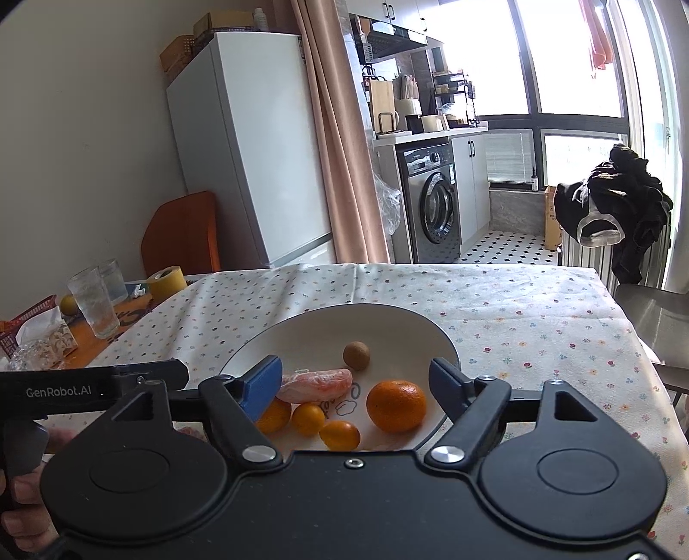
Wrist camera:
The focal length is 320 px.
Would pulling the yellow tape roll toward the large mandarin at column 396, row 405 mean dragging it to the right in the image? yes
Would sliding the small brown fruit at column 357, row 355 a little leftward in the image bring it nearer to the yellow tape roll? yes
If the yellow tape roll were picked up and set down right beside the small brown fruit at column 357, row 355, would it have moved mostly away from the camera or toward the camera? toward the camera
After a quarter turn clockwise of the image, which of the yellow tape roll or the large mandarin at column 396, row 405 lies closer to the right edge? the yellow tape roll
